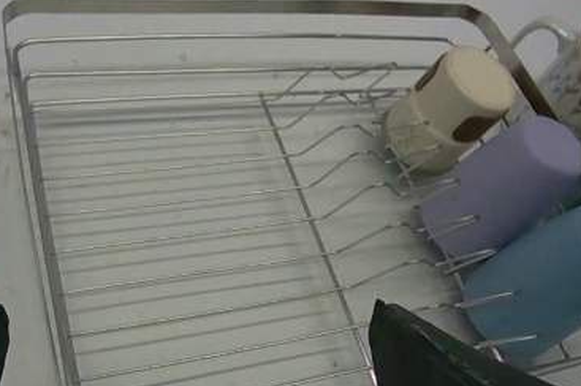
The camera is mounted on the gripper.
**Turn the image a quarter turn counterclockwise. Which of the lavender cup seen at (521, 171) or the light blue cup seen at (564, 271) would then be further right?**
The light blue cup

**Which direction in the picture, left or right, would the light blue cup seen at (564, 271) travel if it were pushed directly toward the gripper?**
Left

